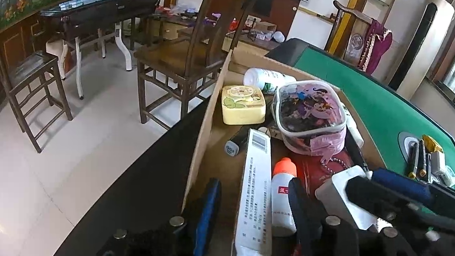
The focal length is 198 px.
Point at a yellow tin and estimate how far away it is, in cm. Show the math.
Position in the image: (243, 104)
Opposite edges: (221, 104), (265, 104)
Span in the image = 265 - 221 = 44 px
Real span ≈ 4.4 cm
Distance = focal length * real span / span in the image = 198 * 4.4 / 44 = 19.8 cm
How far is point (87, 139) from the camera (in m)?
0.924
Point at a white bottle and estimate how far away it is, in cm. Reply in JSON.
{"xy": [265, 79], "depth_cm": 24.6}
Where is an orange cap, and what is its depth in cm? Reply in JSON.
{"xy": [285, 167], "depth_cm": 16.7}
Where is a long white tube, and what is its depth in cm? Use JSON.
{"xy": [254, 204], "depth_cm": 10.1}
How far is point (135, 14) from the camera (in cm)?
109.8
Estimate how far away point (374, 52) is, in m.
1.050
